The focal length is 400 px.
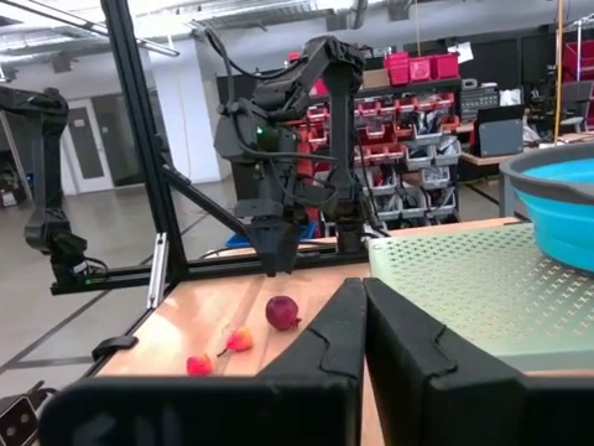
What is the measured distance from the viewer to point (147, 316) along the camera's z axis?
0.704m

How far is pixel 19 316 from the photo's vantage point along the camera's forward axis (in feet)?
9.649

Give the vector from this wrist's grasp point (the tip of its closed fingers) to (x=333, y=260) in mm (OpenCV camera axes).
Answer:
(56, 56, 684)

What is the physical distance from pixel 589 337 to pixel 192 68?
18.188 ft

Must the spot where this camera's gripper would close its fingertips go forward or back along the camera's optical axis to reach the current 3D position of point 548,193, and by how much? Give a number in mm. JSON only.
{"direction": "forward", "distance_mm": 159}

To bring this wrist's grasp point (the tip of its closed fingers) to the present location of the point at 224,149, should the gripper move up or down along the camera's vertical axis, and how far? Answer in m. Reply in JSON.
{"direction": "up", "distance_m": 0.112}

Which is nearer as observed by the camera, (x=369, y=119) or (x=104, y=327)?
(x=369, y=119)

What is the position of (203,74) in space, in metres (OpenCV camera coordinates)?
(-1.182, -1.886, 5.178)

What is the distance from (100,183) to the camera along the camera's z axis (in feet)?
17.985

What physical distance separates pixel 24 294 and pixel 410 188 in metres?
3.177

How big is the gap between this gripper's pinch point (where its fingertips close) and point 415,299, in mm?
205

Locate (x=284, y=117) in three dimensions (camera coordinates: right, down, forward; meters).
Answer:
(-0.017, -0.143, 0.543)

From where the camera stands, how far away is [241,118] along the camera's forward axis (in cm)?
50.6

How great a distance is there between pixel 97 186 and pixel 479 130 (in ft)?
16.289

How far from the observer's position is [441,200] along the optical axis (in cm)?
231.5

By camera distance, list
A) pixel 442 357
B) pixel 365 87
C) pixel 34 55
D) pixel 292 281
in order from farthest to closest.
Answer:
pixel 34 55, pixel 365 87, pixel 292 281, pixel 442 357

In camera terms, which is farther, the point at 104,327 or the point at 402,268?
the point at 104,327

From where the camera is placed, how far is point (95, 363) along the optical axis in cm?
58.3

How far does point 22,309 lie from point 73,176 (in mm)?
2836

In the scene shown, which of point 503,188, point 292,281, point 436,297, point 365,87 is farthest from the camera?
point 503,188

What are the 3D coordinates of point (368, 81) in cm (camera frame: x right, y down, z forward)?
(40.0, -79.2, 221.6)

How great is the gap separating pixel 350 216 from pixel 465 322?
20.84 inches

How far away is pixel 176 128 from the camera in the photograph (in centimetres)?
530.9

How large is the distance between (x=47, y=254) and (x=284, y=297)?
1.863 feet

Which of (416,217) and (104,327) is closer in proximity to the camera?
(416,217)

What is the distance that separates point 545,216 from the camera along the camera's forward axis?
0.285 meters

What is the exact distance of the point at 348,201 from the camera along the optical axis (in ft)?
2.473
